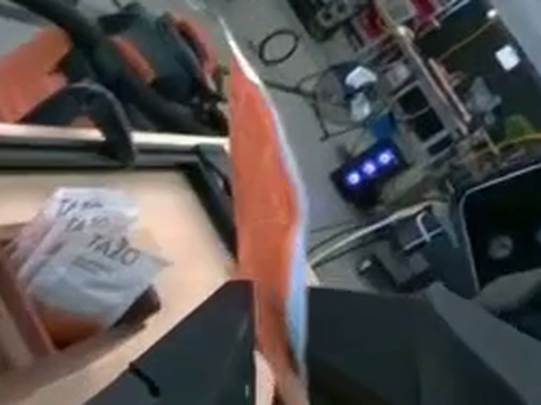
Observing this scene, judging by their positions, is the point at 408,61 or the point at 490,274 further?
the point at 408,61

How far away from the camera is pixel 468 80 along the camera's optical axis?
4.588 m

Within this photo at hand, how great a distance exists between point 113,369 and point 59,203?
0.139 m

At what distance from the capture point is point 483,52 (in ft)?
15.019

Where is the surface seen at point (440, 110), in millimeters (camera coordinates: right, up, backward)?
(1104, 595, -4507)

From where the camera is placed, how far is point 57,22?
5.456 feet

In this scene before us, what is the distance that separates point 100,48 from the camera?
5.297 feet

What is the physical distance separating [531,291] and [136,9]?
69.12 inches

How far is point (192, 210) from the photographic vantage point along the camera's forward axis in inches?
26.22

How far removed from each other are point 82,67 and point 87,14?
0.531 feet

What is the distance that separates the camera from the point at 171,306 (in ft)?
1.771

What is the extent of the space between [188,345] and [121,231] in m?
0.310

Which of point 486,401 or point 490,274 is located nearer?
point 486,401

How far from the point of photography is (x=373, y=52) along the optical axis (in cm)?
486.4

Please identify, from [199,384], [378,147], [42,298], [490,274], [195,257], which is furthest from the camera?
[378,147]

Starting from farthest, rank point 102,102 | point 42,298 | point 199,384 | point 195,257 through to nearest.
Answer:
point 195,257, point 102,102, point 42,298, point 199,384

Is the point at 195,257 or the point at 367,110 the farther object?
the point at 367,110

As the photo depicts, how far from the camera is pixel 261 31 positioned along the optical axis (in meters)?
4.732

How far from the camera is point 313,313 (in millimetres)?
149

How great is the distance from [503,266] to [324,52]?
5027 mm

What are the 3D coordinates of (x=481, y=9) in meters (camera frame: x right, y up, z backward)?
(1.435, 1.311, -4.695)

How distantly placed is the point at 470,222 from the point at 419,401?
100 millimetres

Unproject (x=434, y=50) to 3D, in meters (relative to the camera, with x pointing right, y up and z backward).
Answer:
(1.124, 1.044, -4.762)
